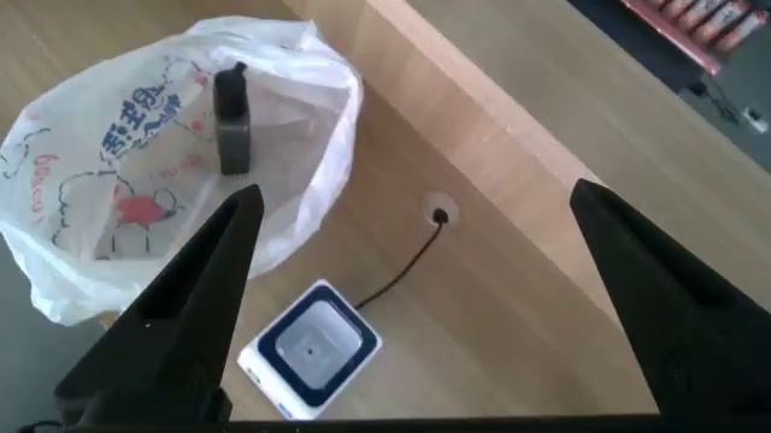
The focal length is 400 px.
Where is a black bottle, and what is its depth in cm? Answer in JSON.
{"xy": [231, 120], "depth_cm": 42.1}
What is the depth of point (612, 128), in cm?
35.3
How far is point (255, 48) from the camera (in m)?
0.393
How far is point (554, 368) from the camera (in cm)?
51.9
